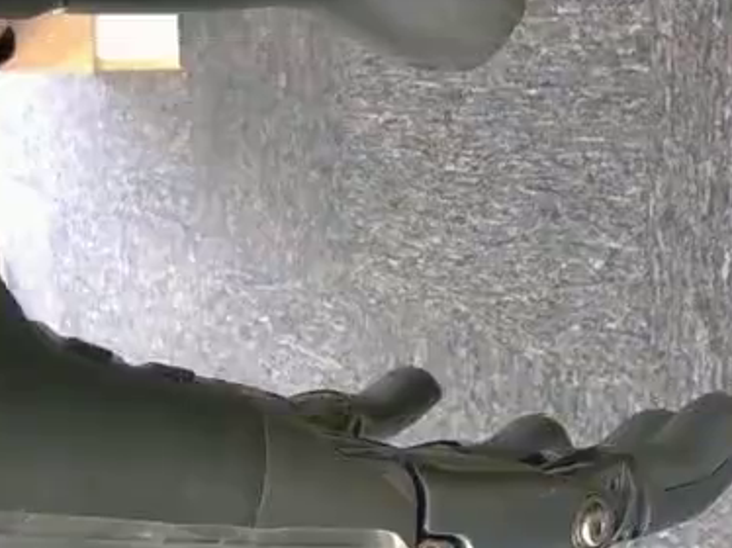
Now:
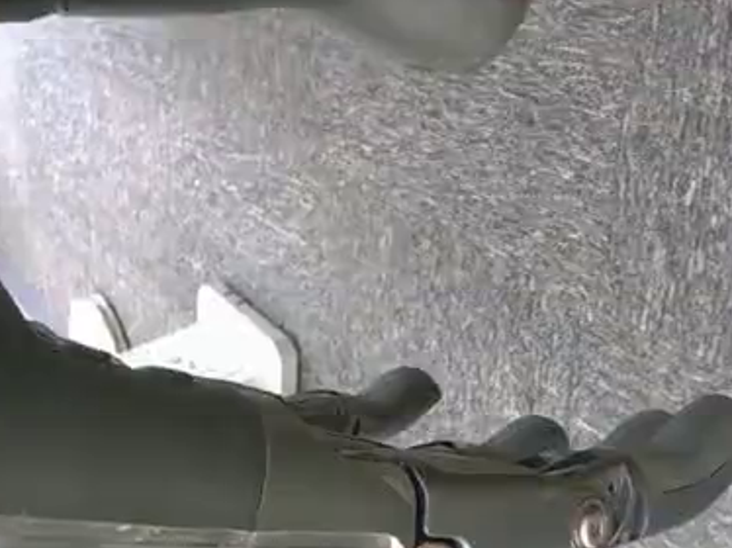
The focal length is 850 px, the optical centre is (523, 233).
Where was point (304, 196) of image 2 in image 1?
[336, 319]
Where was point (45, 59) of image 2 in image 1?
[77, 215]
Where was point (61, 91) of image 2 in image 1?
[92, 243]
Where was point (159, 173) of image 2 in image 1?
[191, 313]
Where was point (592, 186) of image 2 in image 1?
[624, 272]
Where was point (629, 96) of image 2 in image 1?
[651, 178]
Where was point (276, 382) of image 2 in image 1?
hidden
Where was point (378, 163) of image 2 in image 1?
[407, 276]
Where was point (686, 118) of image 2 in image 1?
[711, 191]
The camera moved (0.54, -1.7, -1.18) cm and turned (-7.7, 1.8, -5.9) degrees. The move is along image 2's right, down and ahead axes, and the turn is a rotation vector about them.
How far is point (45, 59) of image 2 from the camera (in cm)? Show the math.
Match in image 1: (77, 215)
Lens distortion: small
Without the rotation = (77, 215) rotated by (7.7, -1.8, 5.9) degrees = (45, 50)
Parallax in y = 50 - 59 = -9 px, too small to triangulate
Estimated depth ≈ 206.4 cm
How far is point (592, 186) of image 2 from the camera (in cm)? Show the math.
Match in image 1: (624, 272)
Lens distortion: small
Without the rotation = (624, 272) rotated by (7.7, -1.8, 5.9) degrees = (599, 167)
Parallax in y = 167 - 186 = -19 px
Pixels from centre = 167 - 233 = -66 px
Depth = (focal length × move down - pixels from centre × move ahead) / parallax = (850 × (-1.7) - (-66) × (-1.18)) / (-19) = (-1445 - 77.88) / (-19) = -1522.88 / (-19) = 80.2 cm
